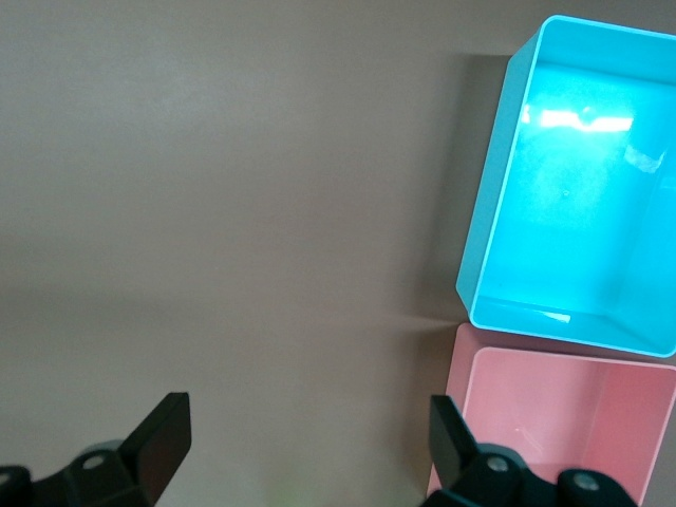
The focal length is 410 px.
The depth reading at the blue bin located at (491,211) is 0.444 m.
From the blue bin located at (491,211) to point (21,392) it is 0.689 m.
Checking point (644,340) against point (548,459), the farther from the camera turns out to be point (548,459).
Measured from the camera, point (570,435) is 0.594 m away.
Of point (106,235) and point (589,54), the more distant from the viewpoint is point (106,235).
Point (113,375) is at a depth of 0.581 m.
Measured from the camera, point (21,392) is 0.588 m away.
